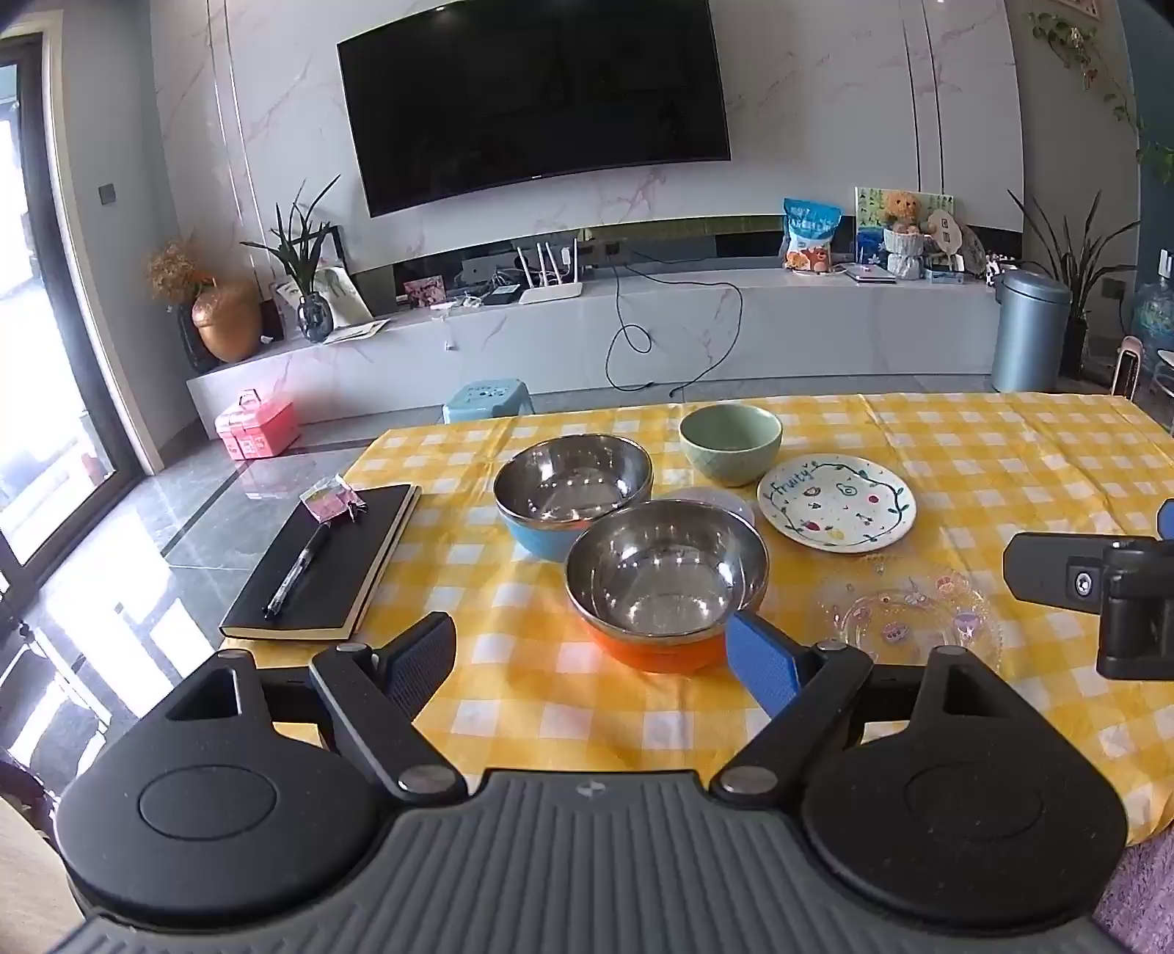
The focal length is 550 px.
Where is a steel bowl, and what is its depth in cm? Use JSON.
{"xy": [662, 574], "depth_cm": 35.5}
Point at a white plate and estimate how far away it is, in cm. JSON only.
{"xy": [829, 501], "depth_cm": 44.7}
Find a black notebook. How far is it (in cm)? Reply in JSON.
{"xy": [328, 601], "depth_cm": 40.4}
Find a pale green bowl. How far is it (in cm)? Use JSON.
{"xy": [739, 435], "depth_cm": 52.0}
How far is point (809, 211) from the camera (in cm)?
149.3
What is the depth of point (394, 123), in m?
1.395
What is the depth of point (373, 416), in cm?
182.1
